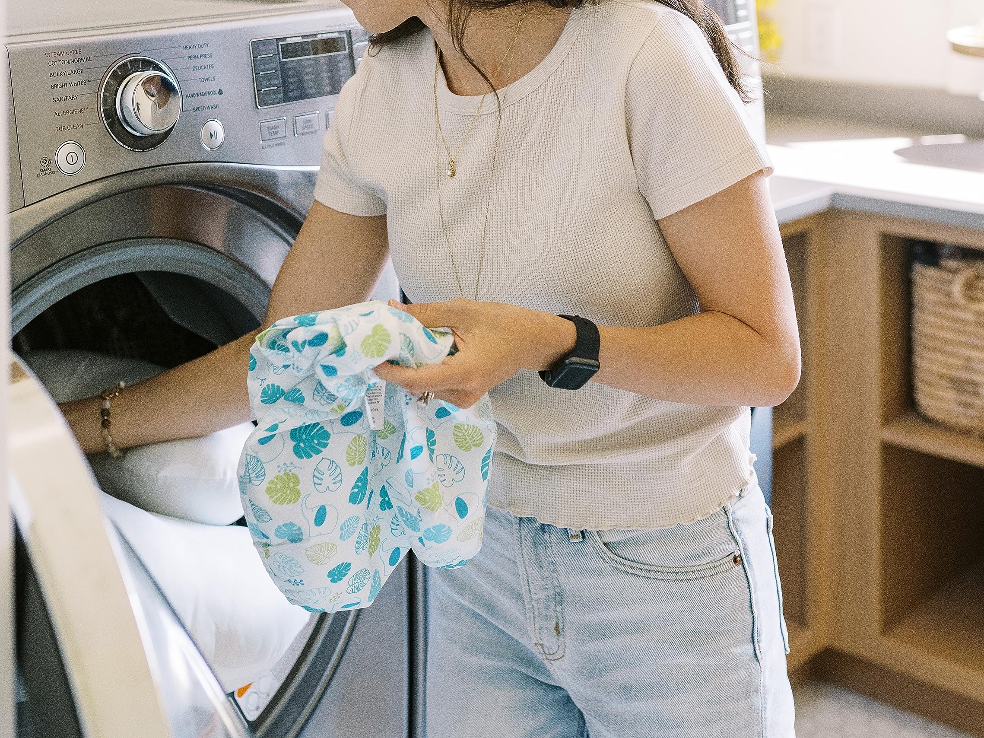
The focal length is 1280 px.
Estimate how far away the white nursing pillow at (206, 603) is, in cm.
110.2
